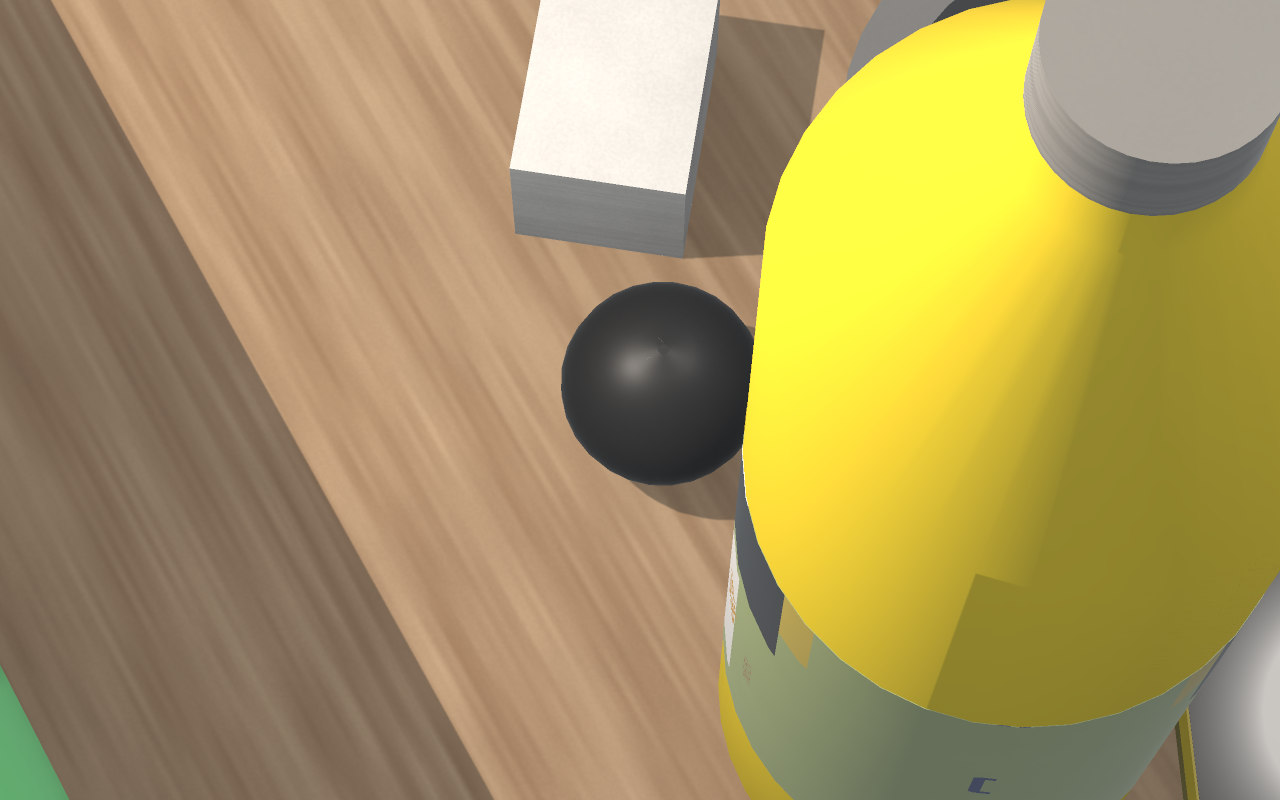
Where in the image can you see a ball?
(659, 383)

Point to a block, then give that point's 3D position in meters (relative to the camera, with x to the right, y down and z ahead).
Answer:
(614, 122), at (-0.005, -0.057, 0.677)

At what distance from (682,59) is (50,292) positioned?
14.3 centimetres

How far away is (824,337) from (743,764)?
228 mm

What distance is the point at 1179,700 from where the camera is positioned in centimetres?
53.7

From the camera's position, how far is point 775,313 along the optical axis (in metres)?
0.451

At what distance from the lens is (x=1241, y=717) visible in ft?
2.183

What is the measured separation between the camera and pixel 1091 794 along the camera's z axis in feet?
1.913

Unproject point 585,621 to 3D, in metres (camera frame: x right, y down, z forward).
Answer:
(-0.011, 0.045, 0.680)

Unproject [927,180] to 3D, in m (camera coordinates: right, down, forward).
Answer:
(0.036, -0.028, 0.420)

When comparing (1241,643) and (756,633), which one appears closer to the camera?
(756,633)

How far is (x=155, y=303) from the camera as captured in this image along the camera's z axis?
2.303 feet

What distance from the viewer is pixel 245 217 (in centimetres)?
70.8

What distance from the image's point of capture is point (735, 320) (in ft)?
2.189

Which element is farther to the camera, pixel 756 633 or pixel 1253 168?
pixel 756 633

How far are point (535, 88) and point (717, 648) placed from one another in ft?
0.396

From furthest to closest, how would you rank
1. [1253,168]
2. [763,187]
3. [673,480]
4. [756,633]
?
[763,187] > [673,480] > [756,633] > [1253,168]

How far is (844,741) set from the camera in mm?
561

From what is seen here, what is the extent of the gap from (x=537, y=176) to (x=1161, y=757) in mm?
173
